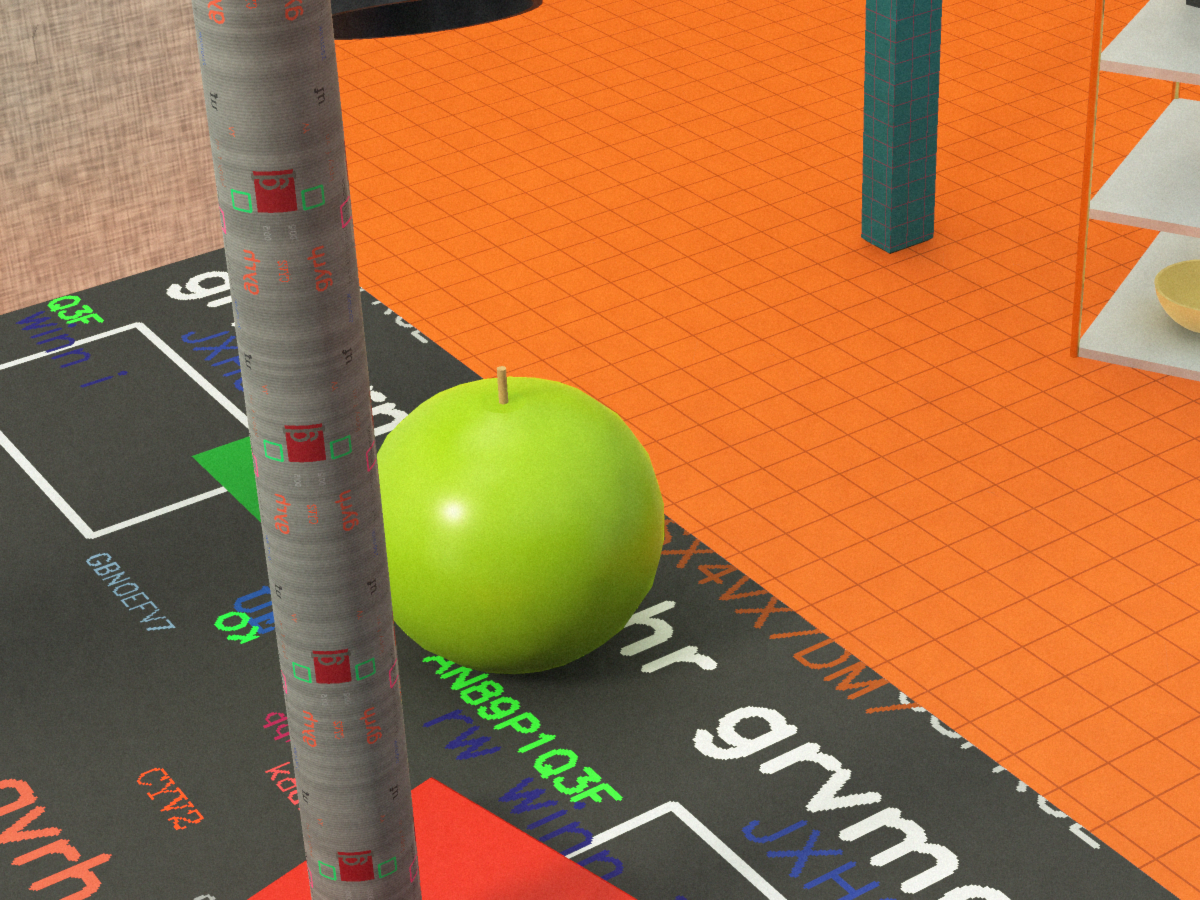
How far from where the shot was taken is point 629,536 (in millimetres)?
624

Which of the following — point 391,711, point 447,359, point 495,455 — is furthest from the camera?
point 447,359

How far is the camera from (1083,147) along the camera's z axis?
262.7 centimetres

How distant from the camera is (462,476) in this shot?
61.3 centimetres

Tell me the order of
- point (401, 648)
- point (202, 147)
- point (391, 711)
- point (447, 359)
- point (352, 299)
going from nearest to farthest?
point (352, 299)
point (391, 711)
point (401, 648)
point (447, 359)
point (202, 147)

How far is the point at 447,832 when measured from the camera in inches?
22.67

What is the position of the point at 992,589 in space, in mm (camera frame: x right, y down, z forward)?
(314, 112, 1897)

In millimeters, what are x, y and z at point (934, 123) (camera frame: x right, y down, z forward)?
(335, -327, 2371)

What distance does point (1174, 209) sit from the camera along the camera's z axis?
213.2cm

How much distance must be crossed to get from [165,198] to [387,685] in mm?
525

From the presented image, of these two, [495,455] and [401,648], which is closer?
[495,455]

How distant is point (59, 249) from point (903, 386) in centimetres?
133.3

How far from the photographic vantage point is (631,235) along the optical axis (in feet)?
8.135

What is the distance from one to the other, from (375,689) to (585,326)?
1.841 meters

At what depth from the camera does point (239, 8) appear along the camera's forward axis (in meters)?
0.399

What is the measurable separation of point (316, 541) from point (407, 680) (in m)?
0.206

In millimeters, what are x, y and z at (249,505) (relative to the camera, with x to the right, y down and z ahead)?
(-109, 17, 737)

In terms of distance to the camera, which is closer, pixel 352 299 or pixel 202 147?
pixel 352 299

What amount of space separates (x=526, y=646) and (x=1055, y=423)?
1.554 meters

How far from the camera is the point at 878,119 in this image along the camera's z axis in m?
2.357

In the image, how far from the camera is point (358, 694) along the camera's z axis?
474 mm

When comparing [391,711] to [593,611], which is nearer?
[391,711]
